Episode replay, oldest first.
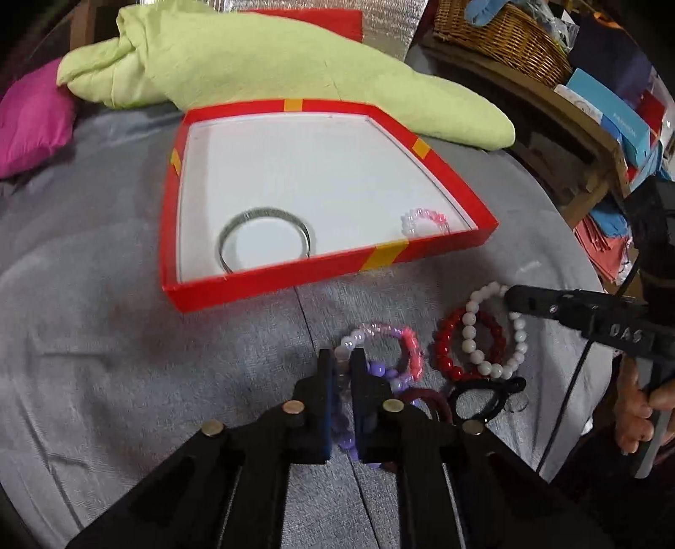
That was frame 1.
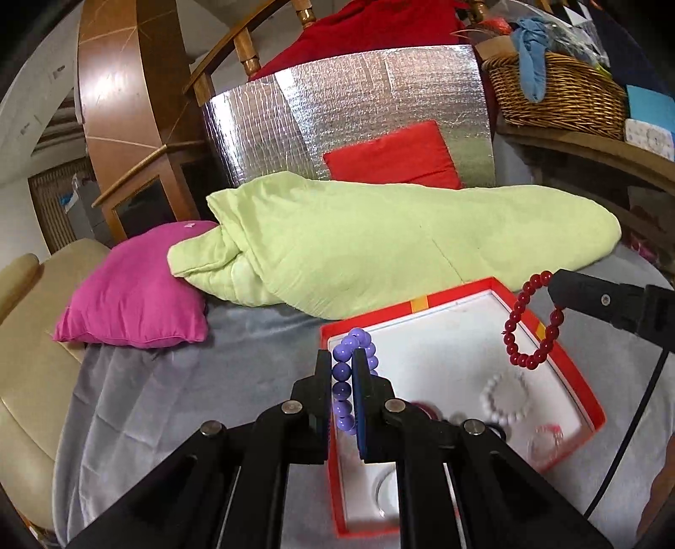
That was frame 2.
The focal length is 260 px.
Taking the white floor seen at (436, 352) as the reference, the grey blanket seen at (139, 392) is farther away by 3 inches.
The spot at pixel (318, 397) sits 3 inches from the camera.
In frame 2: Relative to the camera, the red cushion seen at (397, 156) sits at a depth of 29 inches.
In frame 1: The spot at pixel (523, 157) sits 24 inches from the camera.
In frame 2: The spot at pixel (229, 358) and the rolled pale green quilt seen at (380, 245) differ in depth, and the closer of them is the rolled pale green quilt seen at (380, 245).
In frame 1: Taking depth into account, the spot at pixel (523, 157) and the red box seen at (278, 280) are 36 inches apart.
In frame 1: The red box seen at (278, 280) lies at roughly 6 inches from the camera.
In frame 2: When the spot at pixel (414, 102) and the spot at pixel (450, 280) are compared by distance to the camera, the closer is the spot at pixel (450, 280).
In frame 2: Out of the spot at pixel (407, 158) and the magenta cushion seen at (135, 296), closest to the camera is the magenta cushion seen at (135, 296).
